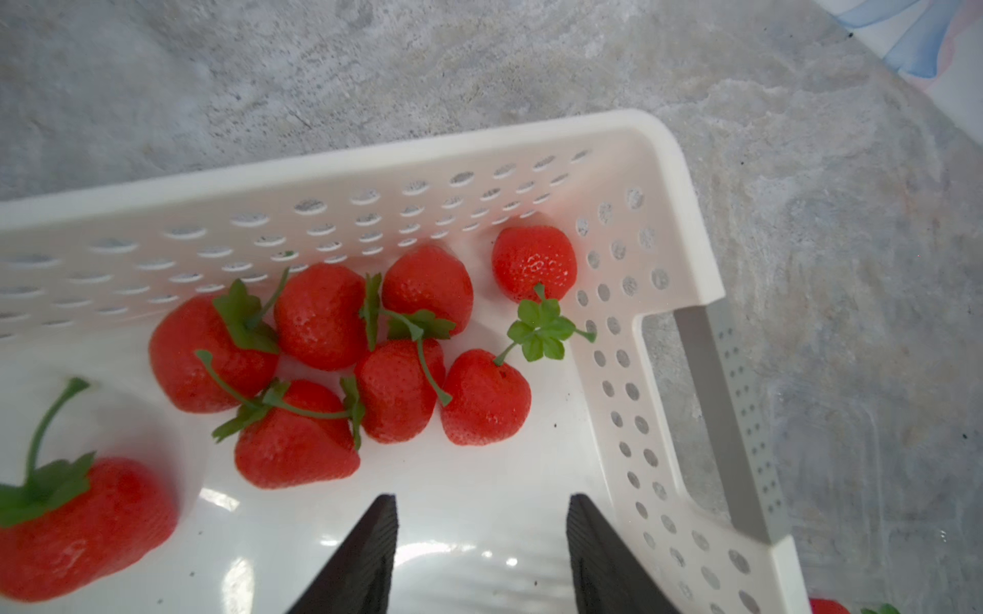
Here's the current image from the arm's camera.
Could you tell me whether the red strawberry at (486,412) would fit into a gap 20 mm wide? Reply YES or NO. NO
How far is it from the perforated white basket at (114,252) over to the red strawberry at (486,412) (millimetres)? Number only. 119
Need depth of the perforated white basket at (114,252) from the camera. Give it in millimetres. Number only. 87
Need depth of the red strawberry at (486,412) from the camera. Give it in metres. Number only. 0.137
